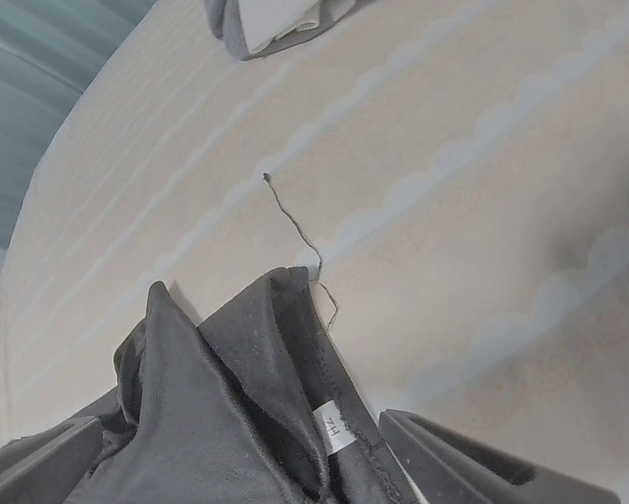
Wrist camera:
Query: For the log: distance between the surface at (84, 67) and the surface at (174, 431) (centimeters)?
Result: Measured in 3D, the distance from the surface at (84, 67) to the surface at (174, 431) is 164.7 centimetres.
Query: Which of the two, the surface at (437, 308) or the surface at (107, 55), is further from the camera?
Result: Measured from the camera, the farther of the surface at (437, 308) and the surface at (107, 55) is the surface at (107, 55).
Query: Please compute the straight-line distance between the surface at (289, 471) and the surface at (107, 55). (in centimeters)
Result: The direct distance between the surface at (289, 471) and the surface at (107, 55) works out to 165.8 centimetres.
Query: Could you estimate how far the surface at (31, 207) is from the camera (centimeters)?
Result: The distance between the lens and the surface at (31, 207) is 72.9 centimetres.
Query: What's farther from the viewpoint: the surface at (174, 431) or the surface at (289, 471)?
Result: Looking at the surface at (174, 431) and the surface at (289, 471), the one further back is the surface at (174, 431).
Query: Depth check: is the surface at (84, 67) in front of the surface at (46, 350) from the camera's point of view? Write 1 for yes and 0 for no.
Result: 0
